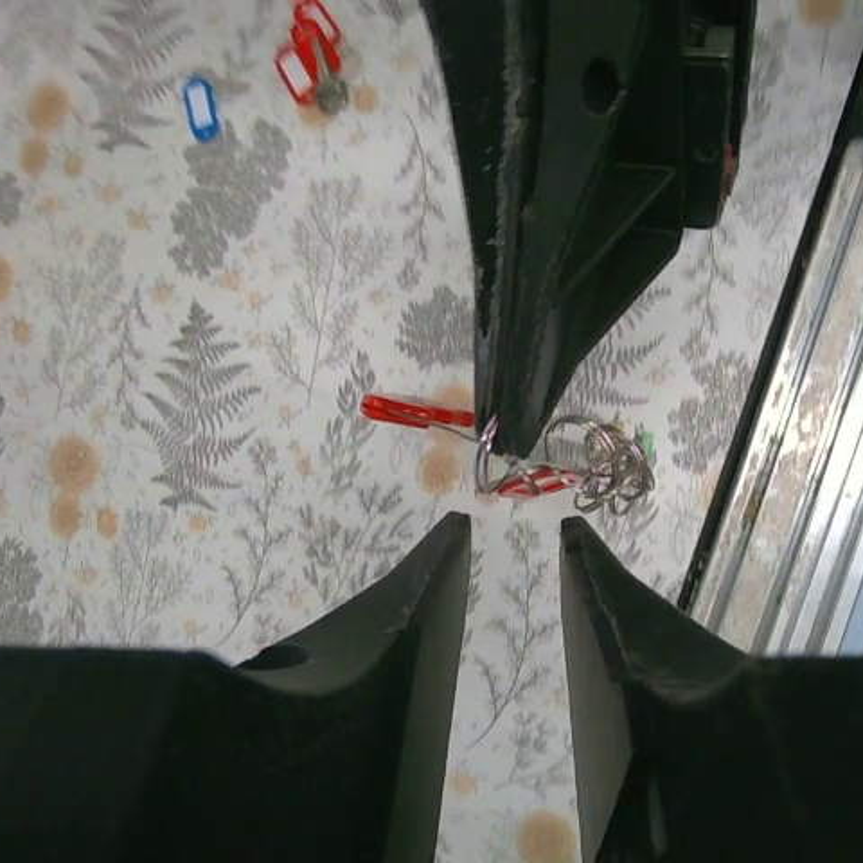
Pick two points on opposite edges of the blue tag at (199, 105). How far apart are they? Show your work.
Physical size ≈ 5.0 cm
Edges: (195, 77), (206, 141)
Size in the image = √((206 − 195)² + (141 − 77)²) = 65 px
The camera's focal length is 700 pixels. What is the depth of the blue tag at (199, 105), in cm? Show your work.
Depth = focal length × physical size ÷ size in the image = 700 × 5.0 ÷ 65 = 53.8 cm
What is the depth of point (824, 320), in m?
0.435
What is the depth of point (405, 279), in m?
0.491
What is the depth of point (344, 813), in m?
0.060
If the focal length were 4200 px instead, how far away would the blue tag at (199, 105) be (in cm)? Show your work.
Depth = focal length × physical size ÷ size in the image = 4200 × 5.0 ÷ 65 = 323.1 cm
